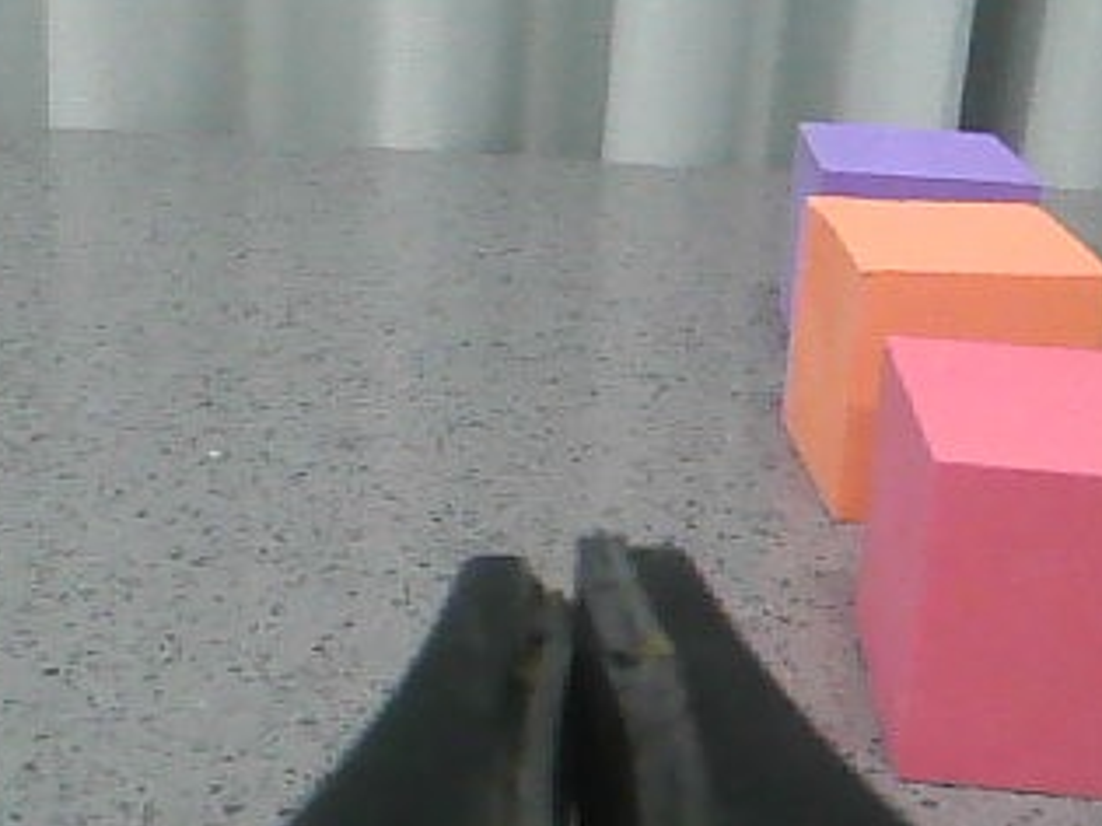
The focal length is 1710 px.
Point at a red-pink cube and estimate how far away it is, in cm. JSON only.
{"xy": [1079, 519], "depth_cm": 28.1}
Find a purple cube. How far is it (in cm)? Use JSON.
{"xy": [886, 162], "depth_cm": 48.2}
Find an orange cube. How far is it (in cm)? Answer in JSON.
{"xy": [893, 267], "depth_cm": 37.7}
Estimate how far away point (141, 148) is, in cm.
68.2
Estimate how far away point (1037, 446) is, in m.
0.288
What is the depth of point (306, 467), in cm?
40.5
